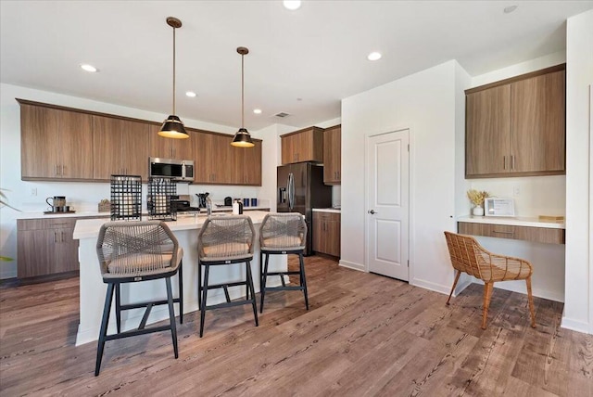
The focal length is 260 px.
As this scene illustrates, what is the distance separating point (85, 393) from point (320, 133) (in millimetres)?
4617

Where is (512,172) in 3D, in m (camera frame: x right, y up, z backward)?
(2.45, 0.30, -2.94)

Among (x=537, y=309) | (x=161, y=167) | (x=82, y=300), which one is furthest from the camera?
(x=161, y=167)

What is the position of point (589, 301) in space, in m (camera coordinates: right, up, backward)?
(2.47, -0.87, -2.19)

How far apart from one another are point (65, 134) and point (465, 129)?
5.58 metres

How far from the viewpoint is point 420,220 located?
10.8 feet

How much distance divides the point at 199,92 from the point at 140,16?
1669 mm

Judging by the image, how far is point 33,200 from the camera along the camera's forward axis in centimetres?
388

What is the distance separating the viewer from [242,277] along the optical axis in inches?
113

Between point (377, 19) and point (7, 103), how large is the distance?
5.04 metres

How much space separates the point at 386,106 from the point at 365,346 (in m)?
3.02

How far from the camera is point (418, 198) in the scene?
3314 mm

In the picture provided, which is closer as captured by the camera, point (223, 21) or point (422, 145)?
point (223, 21)

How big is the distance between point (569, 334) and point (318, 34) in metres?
3.43

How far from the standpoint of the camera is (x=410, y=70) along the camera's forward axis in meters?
3.25

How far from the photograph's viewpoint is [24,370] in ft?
5.73

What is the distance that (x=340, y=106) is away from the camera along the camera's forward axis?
14.9 feet

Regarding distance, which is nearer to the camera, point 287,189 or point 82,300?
point 82,300

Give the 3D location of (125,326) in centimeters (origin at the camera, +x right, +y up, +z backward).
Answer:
(-145, -109, -220)

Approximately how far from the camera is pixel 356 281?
3479 mm

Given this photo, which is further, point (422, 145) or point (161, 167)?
point (161, 167)

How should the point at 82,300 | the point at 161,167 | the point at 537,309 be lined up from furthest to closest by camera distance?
1. the point at 161,167
2. the point at 537,309
3. the point at 82,300

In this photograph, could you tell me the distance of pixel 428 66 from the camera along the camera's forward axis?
315 centimetres
